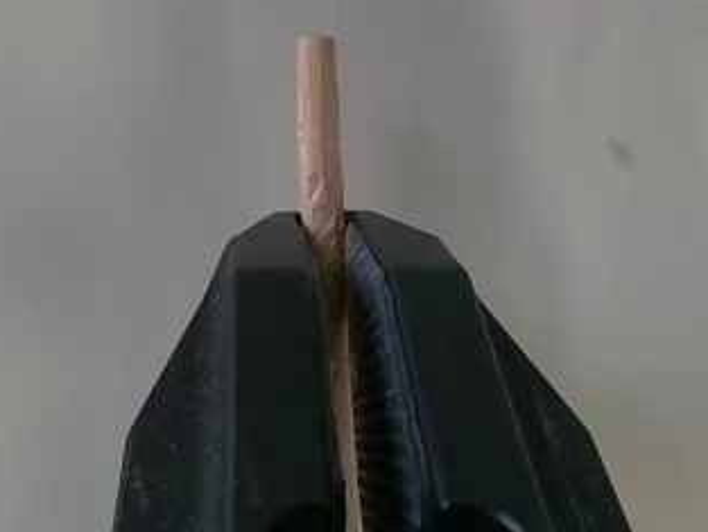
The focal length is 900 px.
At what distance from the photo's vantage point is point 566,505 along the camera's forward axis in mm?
66

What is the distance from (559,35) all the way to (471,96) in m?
0.018

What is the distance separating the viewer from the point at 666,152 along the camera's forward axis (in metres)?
0.139

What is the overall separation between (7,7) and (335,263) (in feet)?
0.174

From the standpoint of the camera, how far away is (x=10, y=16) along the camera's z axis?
0.107 metres

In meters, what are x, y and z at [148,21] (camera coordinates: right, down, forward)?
(-0.027, -0.032, 0.112)

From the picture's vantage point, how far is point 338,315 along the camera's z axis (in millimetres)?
96

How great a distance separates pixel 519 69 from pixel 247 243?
60mm

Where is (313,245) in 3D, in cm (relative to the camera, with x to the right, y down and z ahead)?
(-0.5, -0.2, 10.0)

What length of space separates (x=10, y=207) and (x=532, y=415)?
0.068m

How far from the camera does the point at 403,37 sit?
4.91 inches

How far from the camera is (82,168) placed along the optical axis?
0.109 metres

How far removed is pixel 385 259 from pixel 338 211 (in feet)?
0.078

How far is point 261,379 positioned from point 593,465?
0.082 ft

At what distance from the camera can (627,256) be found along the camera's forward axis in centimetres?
13.6

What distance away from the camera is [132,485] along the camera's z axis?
6.4 cm

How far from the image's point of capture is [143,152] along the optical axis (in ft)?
0.366

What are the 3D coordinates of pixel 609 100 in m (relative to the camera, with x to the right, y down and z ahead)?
(0.037, -0.025, 0.136)
